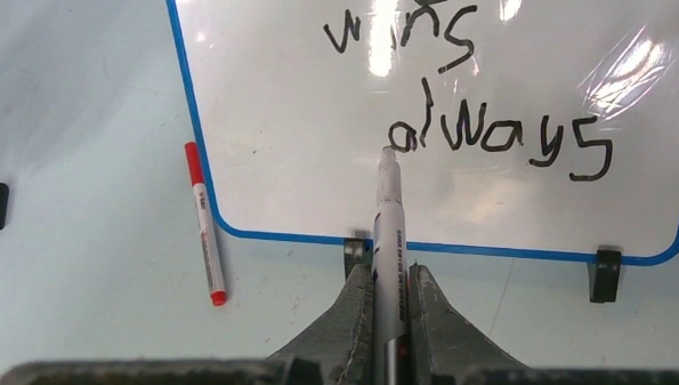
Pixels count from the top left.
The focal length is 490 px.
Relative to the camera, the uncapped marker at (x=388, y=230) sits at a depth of 14.7 centimetres.
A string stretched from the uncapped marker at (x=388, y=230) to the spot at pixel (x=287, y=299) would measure 20.9 centimetres.
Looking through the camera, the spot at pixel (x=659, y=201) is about 24.6 centimetres away.
